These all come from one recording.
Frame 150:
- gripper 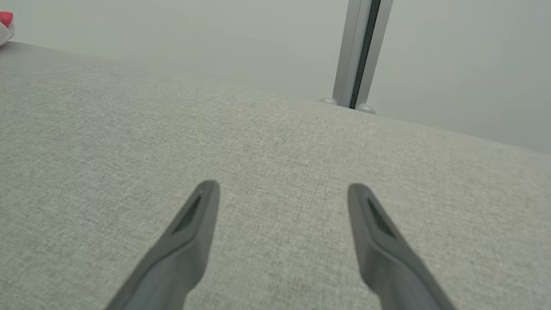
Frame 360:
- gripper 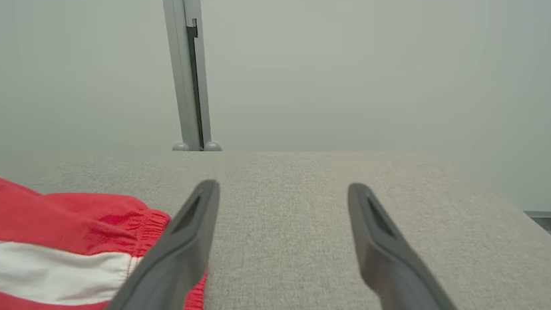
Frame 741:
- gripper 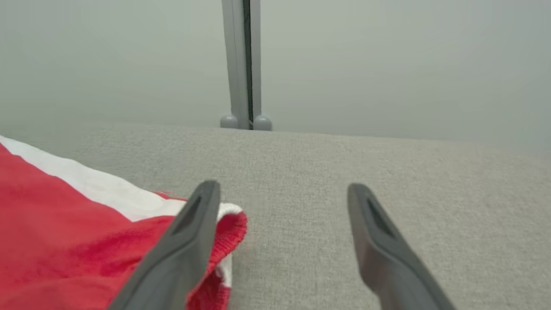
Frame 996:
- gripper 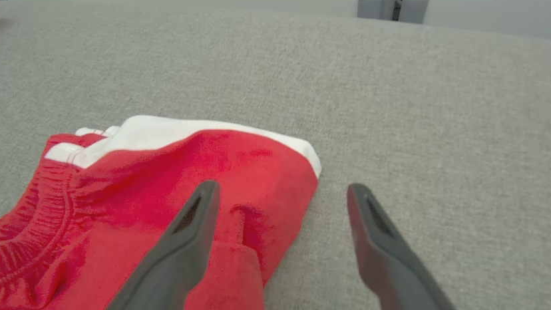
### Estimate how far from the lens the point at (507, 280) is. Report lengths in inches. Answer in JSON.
{"answer_in": 5.7}

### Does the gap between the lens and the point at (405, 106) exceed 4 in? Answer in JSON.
{"answer": true}

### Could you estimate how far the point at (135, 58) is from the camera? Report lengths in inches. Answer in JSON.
{"answer_in": 11.6}

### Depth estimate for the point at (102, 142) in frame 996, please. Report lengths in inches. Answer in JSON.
{"answer_in": 6.5}

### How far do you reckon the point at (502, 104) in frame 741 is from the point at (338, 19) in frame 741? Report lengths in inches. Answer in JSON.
{"answer_in": 13.9}

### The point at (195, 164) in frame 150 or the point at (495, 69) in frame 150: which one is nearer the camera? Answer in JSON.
{"answer": "point at (195, 164) in frame 150"}

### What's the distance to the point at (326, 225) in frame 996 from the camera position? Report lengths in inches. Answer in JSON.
{"answer_in": 6.8}

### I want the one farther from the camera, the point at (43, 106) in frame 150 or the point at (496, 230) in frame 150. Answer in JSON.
{"answer": "point at (43, 106) in frame 150"}

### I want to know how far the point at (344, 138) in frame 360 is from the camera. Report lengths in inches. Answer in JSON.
{"answer_in": 29.2}

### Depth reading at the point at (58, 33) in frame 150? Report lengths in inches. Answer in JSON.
{"answer_in": 30.9}

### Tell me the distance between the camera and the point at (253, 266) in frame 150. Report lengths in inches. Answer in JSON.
{"answer_in": 5.7}

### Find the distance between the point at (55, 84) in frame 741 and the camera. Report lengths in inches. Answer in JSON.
{"answer_in": 27.9}

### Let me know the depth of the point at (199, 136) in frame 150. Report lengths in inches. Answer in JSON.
{"answer_in": 9.3}

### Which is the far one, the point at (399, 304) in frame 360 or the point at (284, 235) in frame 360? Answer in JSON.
{"answer": "point at (284, 235) in frame 360"}

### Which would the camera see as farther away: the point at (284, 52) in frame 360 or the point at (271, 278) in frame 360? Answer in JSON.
{"answer": "point at (284, 52) in frame 360"}

